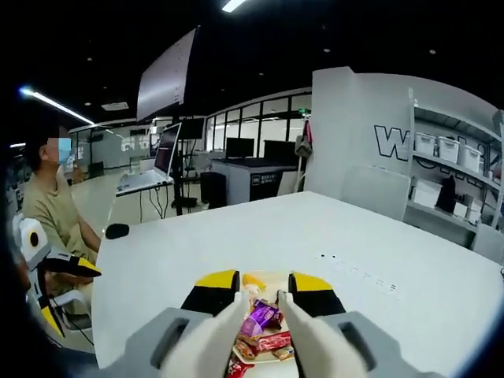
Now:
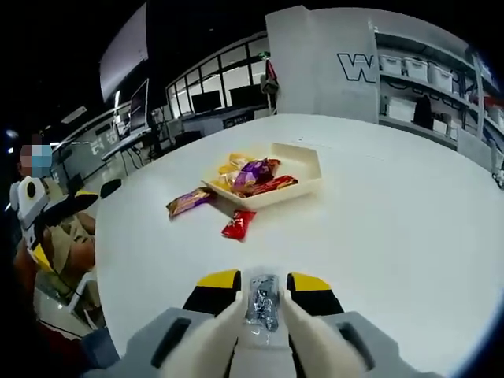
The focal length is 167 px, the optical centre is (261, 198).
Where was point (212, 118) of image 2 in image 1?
[240, 168]
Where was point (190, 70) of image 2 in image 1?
[233, 108]
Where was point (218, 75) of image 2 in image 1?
[257, 121]
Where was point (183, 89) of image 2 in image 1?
[222, 124]
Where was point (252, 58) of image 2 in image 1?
[292, 112]
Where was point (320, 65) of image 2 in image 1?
[356, 136]
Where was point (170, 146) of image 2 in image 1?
[195, 178]
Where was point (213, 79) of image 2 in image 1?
[252, 124]
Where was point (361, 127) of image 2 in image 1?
[386, 232]
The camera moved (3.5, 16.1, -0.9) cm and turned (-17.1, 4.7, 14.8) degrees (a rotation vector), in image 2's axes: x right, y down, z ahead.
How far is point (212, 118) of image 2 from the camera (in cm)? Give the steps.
In image 1: (240, 168)
Lens distortion: too large to triangulate
Depth ≈ 207.6 cm
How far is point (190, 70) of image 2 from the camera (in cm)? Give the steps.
In image 1: (233, 108)
Lens distortion: too large to triangulate
Depth ≈ 362.3 cm
